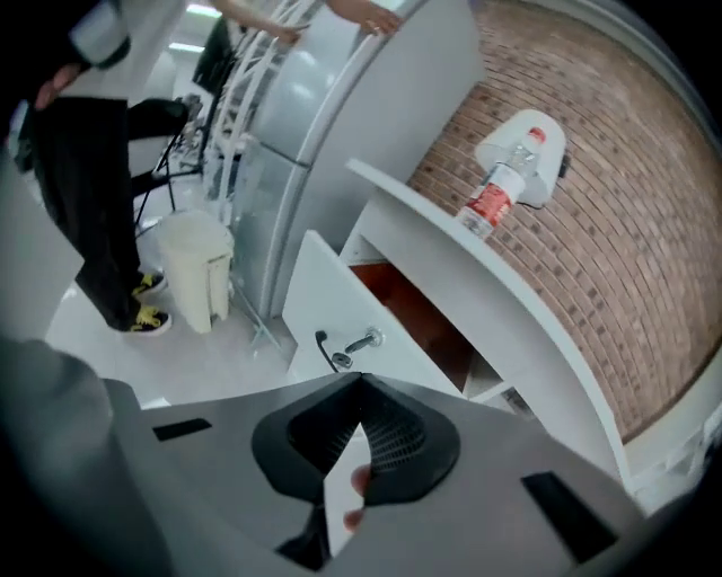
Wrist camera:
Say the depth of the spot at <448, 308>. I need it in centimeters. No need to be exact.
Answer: 19 cm
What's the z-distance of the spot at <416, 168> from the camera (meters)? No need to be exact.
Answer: 0.64 m
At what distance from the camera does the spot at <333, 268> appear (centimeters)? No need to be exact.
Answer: 18 cm
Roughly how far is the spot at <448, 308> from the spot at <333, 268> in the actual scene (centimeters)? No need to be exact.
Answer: 14 cm
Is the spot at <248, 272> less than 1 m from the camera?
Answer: yes
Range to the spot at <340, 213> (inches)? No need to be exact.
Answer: 22 in
